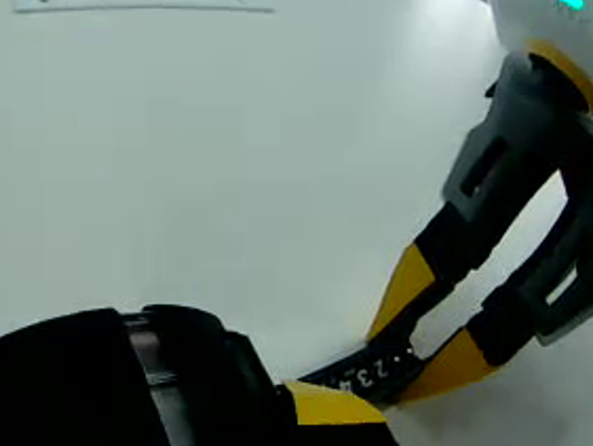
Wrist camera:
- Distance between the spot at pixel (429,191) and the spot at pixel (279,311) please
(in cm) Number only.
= 17.2
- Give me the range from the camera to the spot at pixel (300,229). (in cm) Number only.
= 24.1
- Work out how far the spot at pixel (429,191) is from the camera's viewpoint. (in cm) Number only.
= 32.1
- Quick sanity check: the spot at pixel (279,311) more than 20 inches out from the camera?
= No
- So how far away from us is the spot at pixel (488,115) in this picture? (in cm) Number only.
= 17.6
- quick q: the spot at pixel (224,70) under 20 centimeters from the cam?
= No
